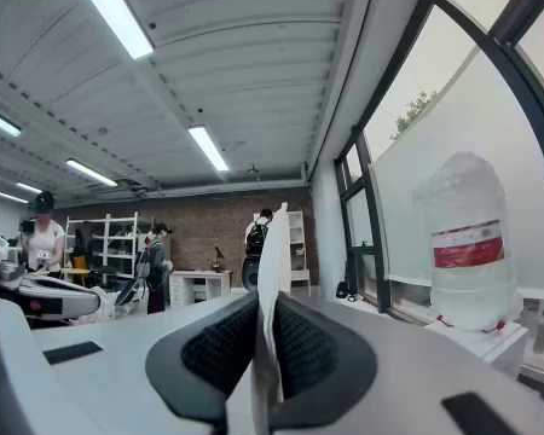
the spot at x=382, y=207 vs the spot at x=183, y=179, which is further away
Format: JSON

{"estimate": "spot at x=183, y=179"}

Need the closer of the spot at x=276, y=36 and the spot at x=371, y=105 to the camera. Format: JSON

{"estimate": "spot at x=276, y=36"}

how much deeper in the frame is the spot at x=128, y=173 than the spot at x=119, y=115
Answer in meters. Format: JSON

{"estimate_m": 1.46}

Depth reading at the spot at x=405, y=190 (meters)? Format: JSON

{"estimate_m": 1.47}

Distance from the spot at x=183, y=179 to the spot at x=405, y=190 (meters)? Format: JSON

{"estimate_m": 4.56}

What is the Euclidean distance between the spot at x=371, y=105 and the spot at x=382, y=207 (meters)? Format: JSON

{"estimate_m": 1.17}

